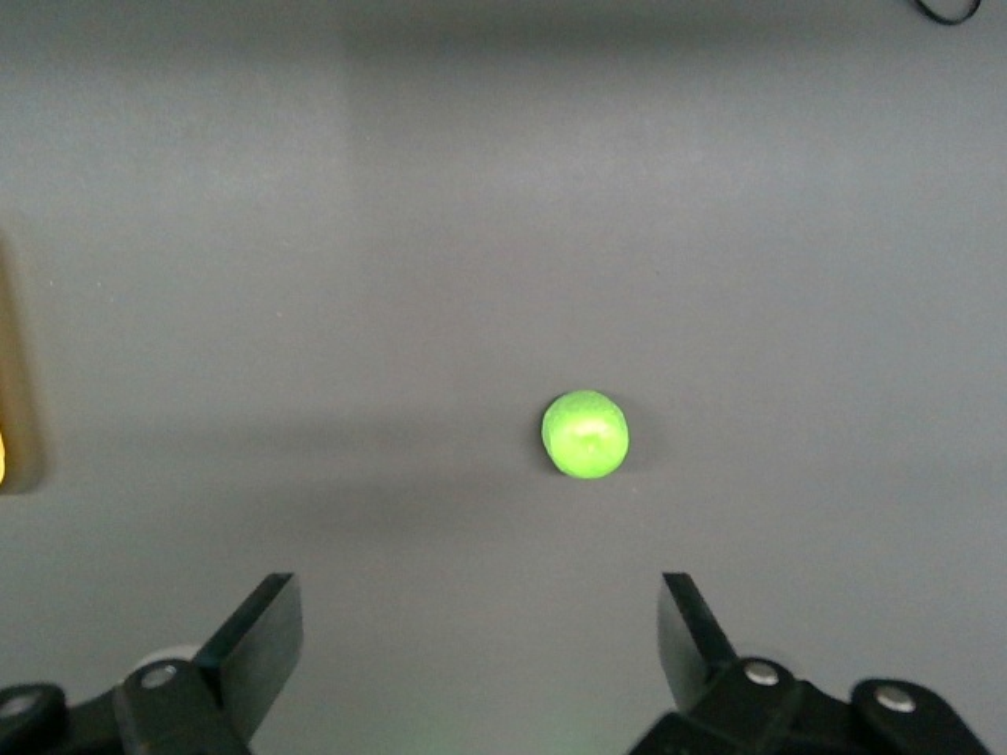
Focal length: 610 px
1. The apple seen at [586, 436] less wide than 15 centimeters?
yes
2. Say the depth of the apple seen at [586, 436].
Depth: 50.2 centimeters.
